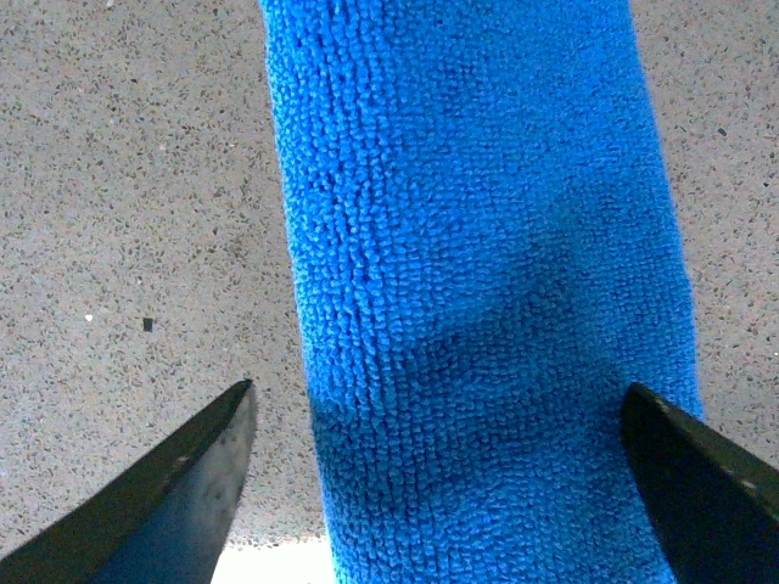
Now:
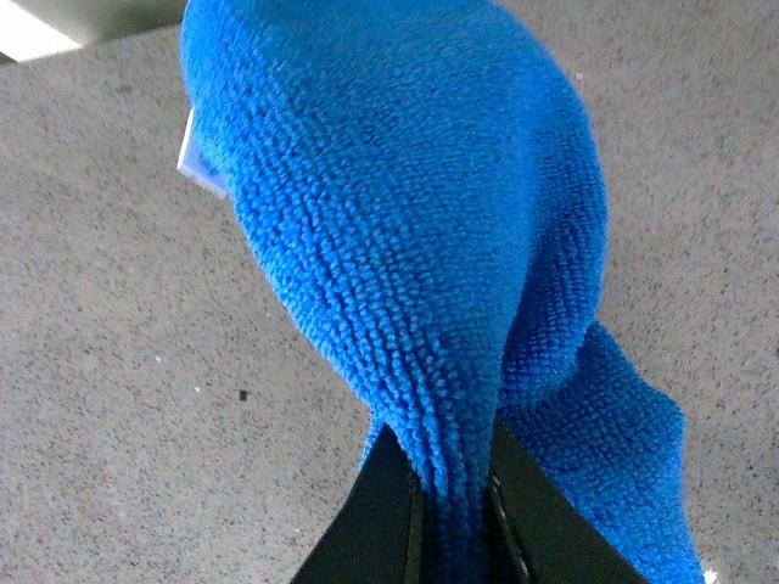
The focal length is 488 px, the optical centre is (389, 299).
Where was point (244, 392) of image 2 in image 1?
[148, 320]
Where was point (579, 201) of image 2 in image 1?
moved
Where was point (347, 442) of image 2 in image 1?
[279, 380]
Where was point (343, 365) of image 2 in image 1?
moved
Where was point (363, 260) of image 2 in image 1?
moved
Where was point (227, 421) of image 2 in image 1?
[128, 357]
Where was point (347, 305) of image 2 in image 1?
moved
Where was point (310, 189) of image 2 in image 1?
moved
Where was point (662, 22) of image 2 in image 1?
out of view
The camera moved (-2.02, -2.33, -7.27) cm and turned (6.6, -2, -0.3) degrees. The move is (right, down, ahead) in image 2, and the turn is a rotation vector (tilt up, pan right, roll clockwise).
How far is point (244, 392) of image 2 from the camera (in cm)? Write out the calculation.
In image 1: (148, 320)
Lens distortion: small
Corrected for the turn = (148, 320) rotated by (-6.6, 2, 0.3) degrees = (166, 375)
Disparity in x = 166 − 244 = -78 px
Pixels from centre = 166 − 389 = -223 px
Depth = (focal length × move right − pixels from centre × move ahead) ÷ disparity = (488 × (-2.02) − (-223) × (-7.27)) ÷ (-78) = (-985.76 − 1621.21) ÷ (-78) = -2606.97 ÷ (-78) = 33.4 cm
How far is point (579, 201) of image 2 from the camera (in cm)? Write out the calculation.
In image 1: it moved, so can't triangulate
Depth by eye ≈ 13.0 cm
